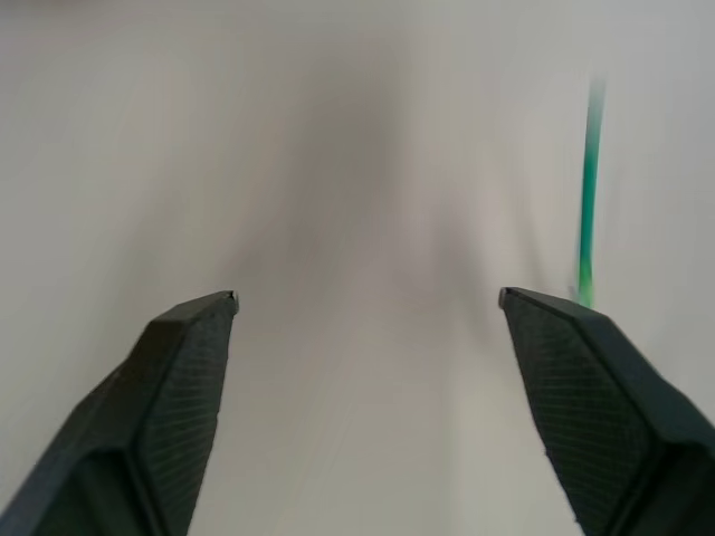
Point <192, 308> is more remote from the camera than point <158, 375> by two centimetres.
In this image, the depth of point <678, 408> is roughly six centimetres.
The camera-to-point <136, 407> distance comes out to six centimetres.
